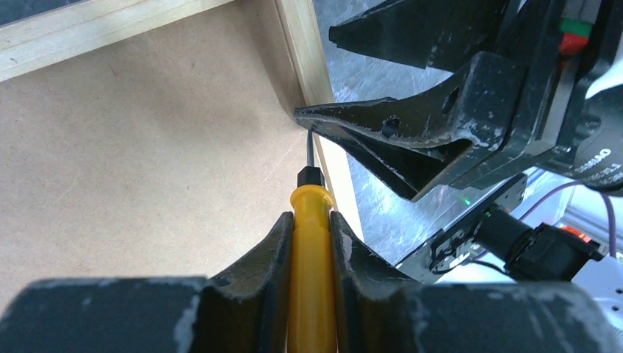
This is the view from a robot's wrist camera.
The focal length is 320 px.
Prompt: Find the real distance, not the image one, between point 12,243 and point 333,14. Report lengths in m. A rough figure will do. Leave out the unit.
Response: 0.23

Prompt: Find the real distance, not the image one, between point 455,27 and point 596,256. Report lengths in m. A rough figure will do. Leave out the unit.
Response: 0.36

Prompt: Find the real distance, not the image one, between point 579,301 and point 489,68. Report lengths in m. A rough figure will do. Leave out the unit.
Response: 0.06

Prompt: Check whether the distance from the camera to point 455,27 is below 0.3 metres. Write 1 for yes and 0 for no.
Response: 1

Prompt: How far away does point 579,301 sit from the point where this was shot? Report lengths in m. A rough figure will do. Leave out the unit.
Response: 0.03

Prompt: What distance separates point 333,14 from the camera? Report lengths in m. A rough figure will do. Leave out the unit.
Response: 0.22

